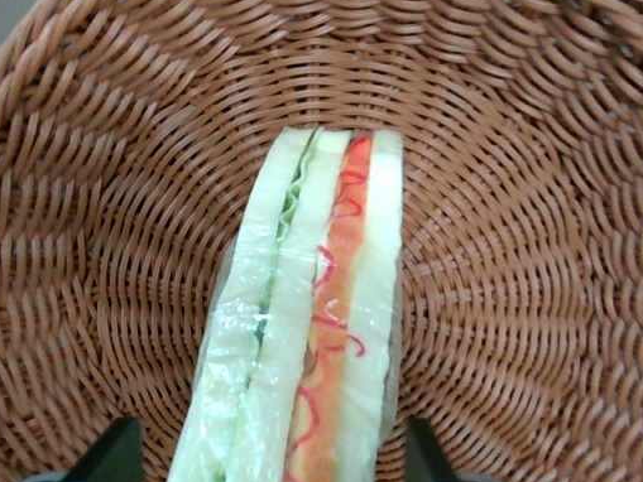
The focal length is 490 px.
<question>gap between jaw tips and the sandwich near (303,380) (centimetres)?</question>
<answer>4.5</answer>
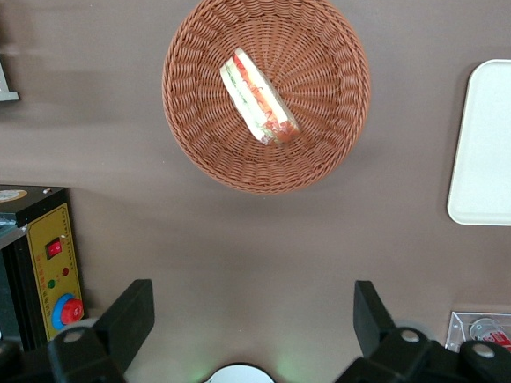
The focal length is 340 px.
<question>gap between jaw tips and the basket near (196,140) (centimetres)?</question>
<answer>39.3</answer>
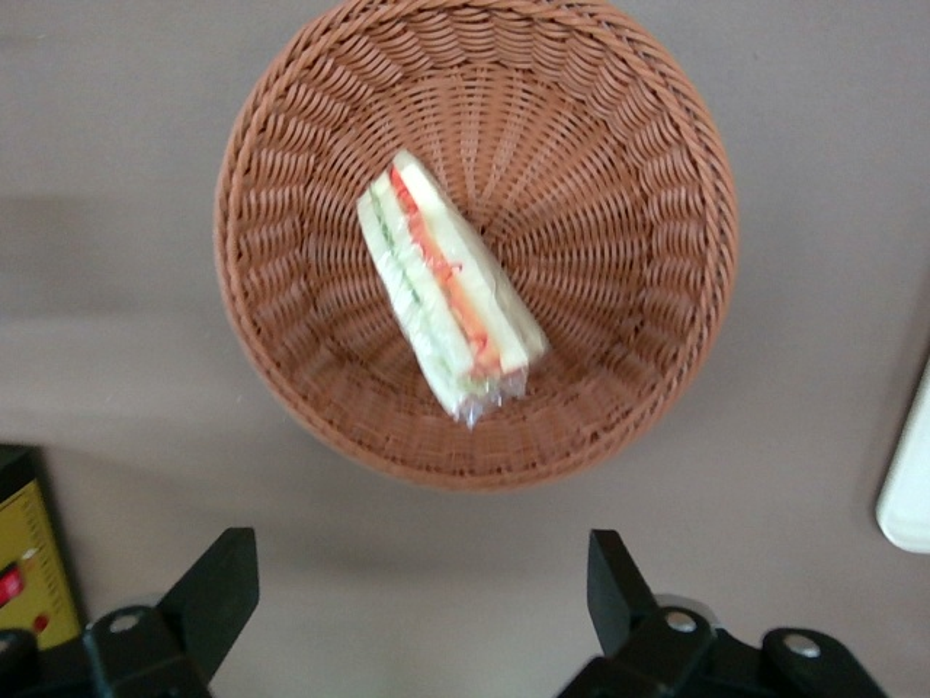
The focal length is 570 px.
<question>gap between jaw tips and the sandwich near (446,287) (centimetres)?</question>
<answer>14.8</answer>
